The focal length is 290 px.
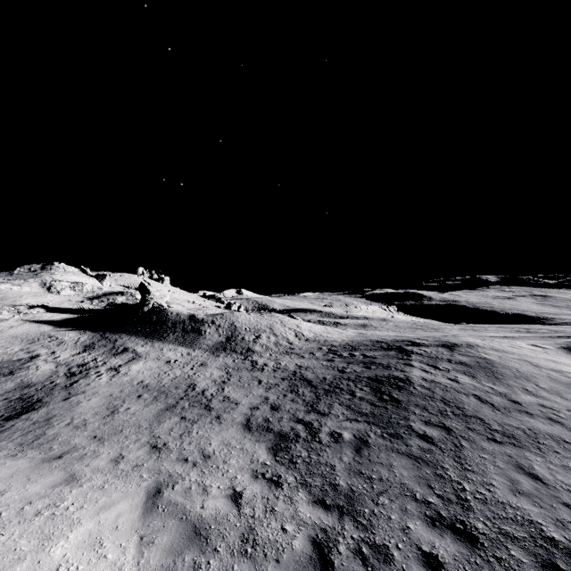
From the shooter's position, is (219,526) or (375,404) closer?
(219,526)

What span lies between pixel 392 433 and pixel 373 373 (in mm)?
5950

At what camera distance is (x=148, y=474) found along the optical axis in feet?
24.9

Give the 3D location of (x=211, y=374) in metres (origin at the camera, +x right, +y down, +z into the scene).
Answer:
(-4.57, 5.45, 17.53)

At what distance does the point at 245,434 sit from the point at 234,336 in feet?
58.0

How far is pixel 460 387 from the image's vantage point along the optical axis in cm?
1245

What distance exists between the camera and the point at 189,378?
16.7 m

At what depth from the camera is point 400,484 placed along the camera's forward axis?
6.94 m

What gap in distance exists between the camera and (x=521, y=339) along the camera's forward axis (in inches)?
1244

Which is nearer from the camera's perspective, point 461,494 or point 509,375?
point 461,494

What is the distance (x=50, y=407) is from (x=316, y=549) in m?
13.5

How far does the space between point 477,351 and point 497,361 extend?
2.31m

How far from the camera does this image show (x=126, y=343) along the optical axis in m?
25.2

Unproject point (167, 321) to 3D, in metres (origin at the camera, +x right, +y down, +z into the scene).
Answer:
(-12.40, 3.79, 29.95)

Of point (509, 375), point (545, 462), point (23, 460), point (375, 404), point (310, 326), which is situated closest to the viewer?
point (545, 462)

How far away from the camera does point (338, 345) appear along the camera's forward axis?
24.2 metres

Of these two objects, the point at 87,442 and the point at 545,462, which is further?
the point at 87,442

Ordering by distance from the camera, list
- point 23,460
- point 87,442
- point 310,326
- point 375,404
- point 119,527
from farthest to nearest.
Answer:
point 310,326
point 375,404
point 87,442
point 23,460
point 119,527

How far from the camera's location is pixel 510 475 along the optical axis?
7152 mm

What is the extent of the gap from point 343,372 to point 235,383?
5.94 metres

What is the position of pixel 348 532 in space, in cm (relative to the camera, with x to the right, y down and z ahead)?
(127, 496, 575)

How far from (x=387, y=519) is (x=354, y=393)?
6772 millimetres

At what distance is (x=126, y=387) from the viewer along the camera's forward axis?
50.5ft
